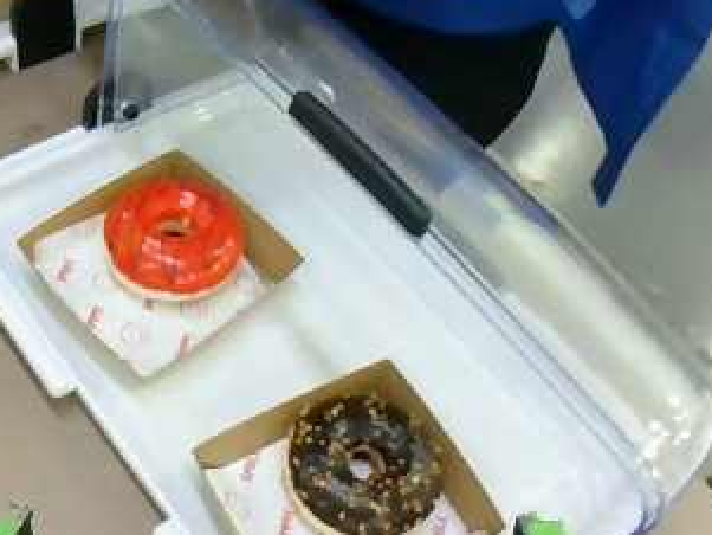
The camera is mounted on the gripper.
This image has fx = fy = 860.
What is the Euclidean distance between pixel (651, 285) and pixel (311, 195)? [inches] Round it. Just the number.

62

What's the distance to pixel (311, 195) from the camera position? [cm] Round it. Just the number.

64

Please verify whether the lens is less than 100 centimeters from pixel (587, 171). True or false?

False.

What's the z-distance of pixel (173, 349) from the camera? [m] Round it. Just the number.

0.53

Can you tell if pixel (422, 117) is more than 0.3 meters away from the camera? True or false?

True.

